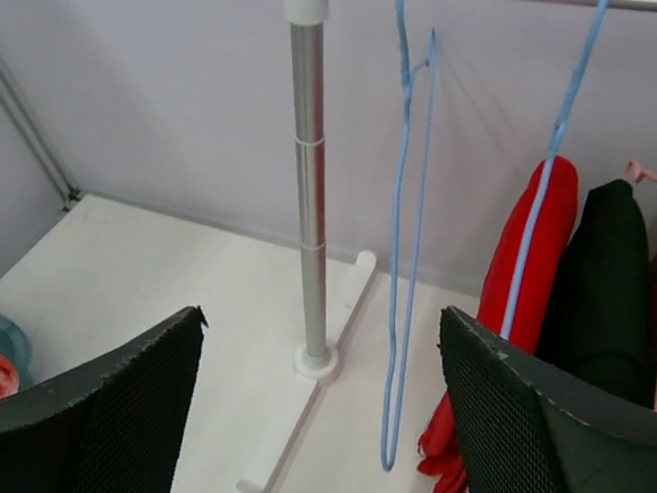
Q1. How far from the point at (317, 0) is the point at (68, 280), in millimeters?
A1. roughly 682 millimeters

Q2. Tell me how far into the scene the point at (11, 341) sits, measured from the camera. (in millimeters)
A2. roughly 638 millimeters

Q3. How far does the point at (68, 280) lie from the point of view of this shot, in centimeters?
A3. roughly 80.6 centimeters

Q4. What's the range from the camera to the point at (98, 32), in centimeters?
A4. roughly 67.0 centimeters

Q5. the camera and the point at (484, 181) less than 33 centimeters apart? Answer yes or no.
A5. no

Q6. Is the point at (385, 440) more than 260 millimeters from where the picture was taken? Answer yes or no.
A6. yes

